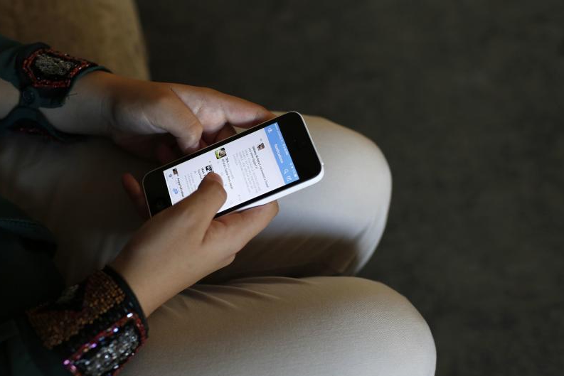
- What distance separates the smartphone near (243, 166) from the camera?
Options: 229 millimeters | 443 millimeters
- 443 millimeters
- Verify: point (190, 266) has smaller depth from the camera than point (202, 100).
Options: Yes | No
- Yes
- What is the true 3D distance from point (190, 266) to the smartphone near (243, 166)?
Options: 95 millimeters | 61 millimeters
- 95 millimeters
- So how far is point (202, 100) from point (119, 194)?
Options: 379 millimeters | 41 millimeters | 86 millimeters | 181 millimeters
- 86 millimeters
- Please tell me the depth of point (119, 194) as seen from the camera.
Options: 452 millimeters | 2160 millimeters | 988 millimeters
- 452 millimeters
